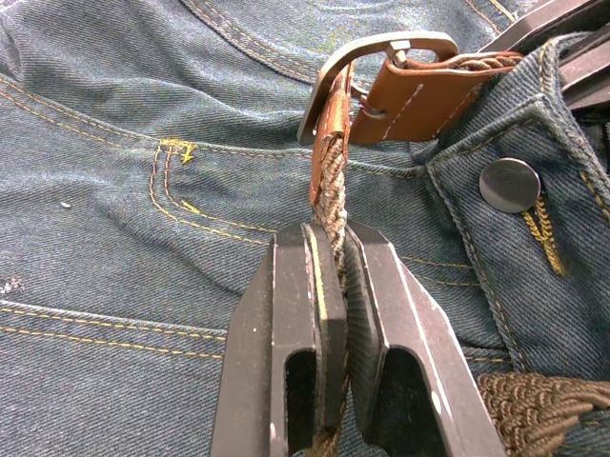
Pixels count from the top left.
> From this vantage point, how far off is the point at <574, 343>? Give it in cm.
8.5
> What's the camera depth reading for the point at <102, 57>? Give it in cm.
13.6
> I'm trying to tell which is farther from the camera, the point at <238, 180> or the point at <36, 434>.
point at <238, 180>
> For this image, is the point at <517, 89> less than 20 cm away from the camera?
yes
> How much distance separates the camera from the point at <187, 96>? Give it in cm.
13.2
> How much distance separates the camera from the point at <91, 313>? Give it in cm.
10.1
